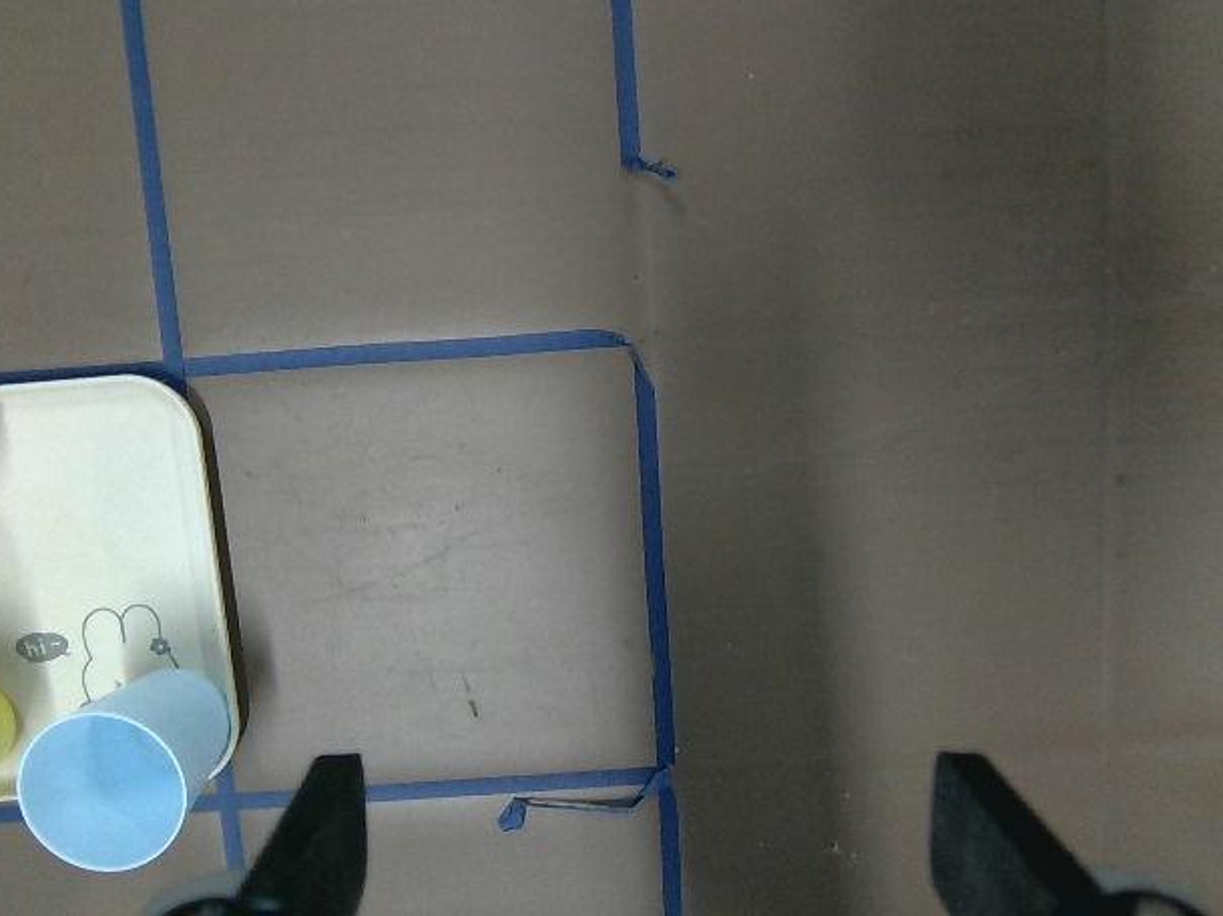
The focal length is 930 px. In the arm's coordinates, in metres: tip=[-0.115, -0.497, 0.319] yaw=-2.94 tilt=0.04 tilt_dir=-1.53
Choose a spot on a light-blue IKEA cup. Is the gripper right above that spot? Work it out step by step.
Light-blue IKEA cup: at (113, 776)
Spot straight below the gripper: (610, 501)
Offset right in the picture ≈ -0.253 m
Offset up in the picture ≈ -0.129 m
Picture right, in the arm's axes = (cos(yaw), sin(yaw)) = (cos(-2.94), sin(-2.94)) = (-0.980, -0.200)
Picture up, in the arm's axes = (-sin(yaw), cos(yaw)) = (0.200, -0.980)
Move = offset right × picture right + offset up × picture up = -0.253 × (-0.980, -0.200) + (-0.129) × (0.200, -0.980) = (0.222, 0.177) m
New position = tip + move = (-0.115, -0.497) + (0.222, 0.177) = (0.107, -0.320) m
Distance to move = √(0.222² + 0.177²) = 0.284 m
Lined up (within 0.02 m)? 0.284 ≥ 0.02, so no
